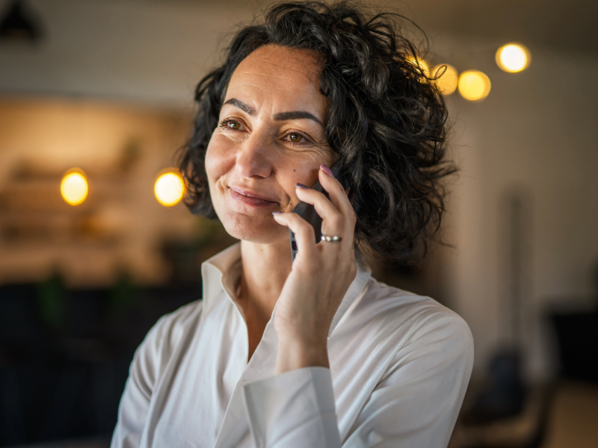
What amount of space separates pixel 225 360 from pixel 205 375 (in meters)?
0.06

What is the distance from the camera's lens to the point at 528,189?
619 centimetres

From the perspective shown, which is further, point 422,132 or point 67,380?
point 67,380

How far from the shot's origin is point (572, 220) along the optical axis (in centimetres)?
649

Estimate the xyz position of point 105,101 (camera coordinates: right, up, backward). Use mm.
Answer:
(-1815, 1150, -4681)

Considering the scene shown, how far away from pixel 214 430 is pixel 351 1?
1.18 m

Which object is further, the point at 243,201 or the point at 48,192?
the point at 48,192

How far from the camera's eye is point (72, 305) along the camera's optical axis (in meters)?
4.29

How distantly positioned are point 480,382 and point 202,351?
5.10 meters

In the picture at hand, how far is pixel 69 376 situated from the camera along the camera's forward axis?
4.22 meters

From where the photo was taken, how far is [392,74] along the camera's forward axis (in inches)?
47.2

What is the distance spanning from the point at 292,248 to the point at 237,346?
13.4 inches

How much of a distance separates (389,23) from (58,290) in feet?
12.6

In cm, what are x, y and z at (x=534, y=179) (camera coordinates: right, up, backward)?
(292, 55, -622)

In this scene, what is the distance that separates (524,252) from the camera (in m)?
6.13

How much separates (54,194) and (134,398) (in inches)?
162

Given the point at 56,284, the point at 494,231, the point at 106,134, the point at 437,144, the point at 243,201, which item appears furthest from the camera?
the point at 494,231

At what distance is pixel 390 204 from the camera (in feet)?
3.90

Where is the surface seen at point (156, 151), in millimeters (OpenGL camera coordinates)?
(-1489, 754, -5232)

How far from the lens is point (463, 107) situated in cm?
495

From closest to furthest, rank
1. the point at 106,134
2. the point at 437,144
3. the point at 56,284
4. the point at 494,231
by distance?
the point at 437,144 → the point at 56,284 → the point at 106,134 → the point at 494,231

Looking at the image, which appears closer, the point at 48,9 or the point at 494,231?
the point at 48,9

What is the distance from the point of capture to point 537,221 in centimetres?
626
